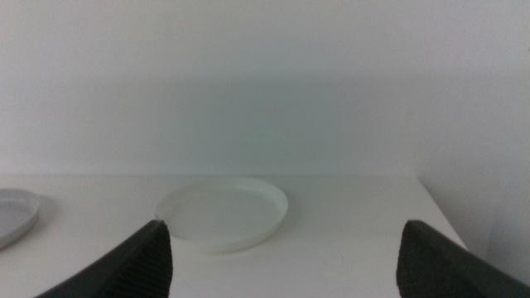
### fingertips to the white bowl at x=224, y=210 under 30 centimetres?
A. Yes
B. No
B. No

